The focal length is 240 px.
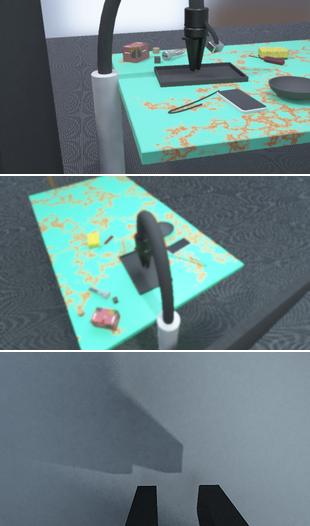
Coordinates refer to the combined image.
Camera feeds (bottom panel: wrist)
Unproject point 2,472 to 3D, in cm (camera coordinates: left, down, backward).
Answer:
(7.2, 1.6, -11.2)

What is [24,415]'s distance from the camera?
0.325 feet

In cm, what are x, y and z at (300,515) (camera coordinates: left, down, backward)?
(-7.9, 4.2, -13.0)

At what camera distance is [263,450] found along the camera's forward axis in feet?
0.36

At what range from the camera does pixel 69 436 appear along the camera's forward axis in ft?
0.34

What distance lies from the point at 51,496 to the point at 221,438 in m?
0.09

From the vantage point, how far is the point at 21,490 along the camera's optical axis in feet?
0.38

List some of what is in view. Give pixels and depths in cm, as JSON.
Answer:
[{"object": "tray", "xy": [153, 435], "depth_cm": 10.5}]

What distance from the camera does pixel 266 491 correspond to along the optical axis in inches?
4.79

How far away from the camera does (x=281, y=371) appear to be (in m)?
0.09

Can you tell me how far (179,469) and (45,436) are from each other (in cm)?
6.2

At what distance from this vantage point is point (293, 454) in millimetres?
112

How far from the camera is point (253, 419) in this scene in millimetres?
103

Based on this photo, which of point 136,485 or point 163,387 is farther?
point 136,485

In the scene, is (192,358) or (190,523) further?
(190,523)

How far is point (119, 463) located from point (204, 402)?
0.05 m

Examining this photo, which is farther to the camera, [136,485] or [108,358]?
[136,485]
